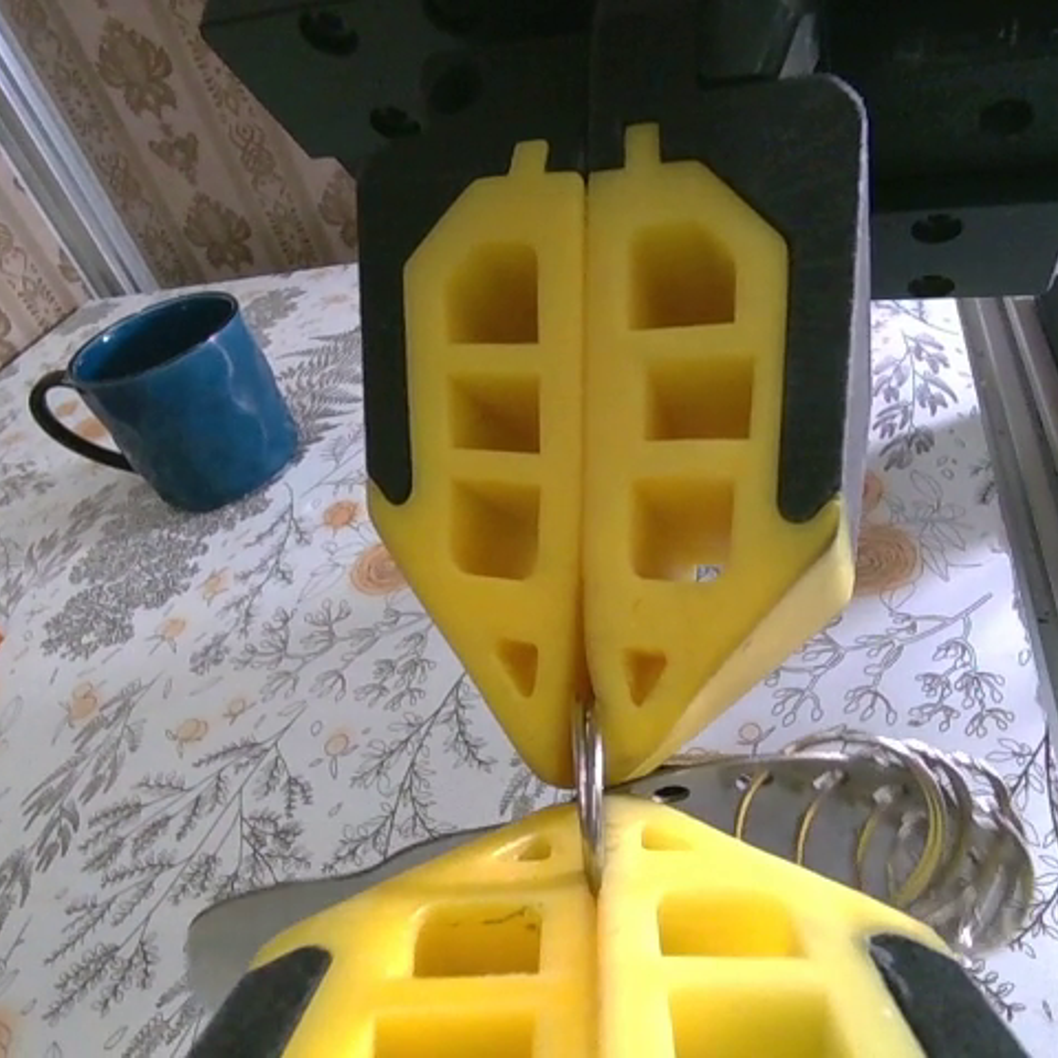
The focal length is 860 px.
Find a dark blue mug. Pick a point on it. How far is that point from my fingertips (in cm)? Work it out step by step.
Where the fingertips would meet: at (599, 844), depth ≈ 9.4 cm
Dark blue mug: at (175, 380), depth ≈ 40.2 cm
Ahead = object depth - fingertip depth = 40.2 - 9.4 = 30.8 cm
Right of the fingertips ≈ -19.4 cm
Down from the fingertips ≈ -10.5 cm
Total distance = sqrt(ahead^2 + right^2 + down^2) = sqrt(30.8^2 + (-19.4)^2 + (-10.5)^2) = 37.9 cm
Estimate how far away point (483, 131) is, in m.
0.090
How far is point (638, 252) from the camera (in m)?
0.085
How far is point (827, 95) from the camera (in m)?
0.077
